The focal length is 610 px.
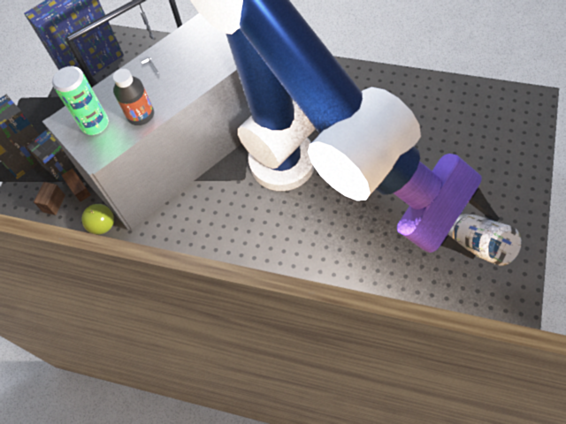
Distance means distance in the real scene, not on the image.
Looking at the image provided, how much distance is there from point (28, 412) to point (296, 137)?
116.4 cm

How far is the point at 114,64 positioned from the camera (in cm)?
151.0

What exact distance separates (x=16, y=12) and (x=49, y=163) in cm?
148.7

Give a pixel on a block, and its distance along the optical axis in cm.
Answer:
[49,198], 128.9 cm

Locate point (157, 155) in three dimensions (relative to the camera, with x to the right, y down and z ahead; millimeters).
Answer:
(-242, -108, 1186)

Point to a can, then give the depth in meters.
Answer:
[80, 100], 1.044 meters

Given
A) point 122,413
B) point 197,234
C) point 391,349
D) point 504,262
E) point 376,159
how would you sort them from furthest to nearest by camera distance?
point 122,413, point 197,234, point 504,262, point 376,159, point 391,349

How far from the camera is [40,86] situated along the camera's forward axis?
7.509 ft

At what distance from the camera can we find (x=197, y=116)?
1.19 m

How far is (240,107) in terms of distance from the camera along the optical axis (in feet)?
4.17

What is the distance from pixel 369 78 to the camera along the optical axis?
142.4 cm

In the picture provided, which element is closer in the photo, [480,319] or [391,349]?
[480,319]

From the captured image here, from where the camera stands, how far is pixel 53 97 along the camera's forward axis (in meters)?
1.48

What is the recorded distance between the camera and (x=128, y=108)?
1.09 m

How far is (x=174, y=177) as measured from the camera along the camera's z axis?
1.27 meters

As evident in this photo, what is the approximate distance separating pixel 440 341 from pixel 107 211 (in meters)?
0.82

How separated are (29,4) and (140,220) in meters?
1.65

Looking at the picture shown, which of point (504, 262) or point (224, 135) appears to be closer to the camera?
point (504, 262)

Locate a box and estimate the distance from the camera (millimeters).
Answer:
(15,139), 1295 millimeters

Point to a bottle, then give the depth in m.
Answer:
(133, 98), 1.068 m

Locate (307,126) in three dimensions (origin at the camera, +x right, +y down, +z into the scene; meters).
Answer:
(0.048, -0.167, 1.200)
